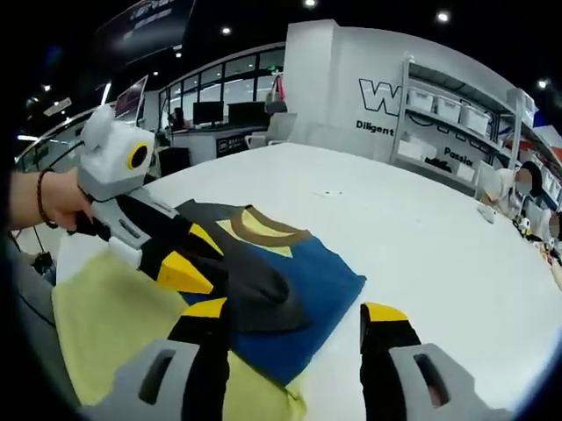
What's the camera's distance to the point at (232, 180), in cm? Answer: about 46.2 cm
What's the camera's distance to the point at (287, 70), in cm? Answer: about 196.5 cm
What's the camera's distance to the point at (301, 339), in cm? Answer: about 13.5 cm
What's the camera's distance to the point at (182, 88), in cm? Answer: about 368.0 cm
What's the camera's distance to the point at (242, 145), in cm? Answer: about 214.9 cm
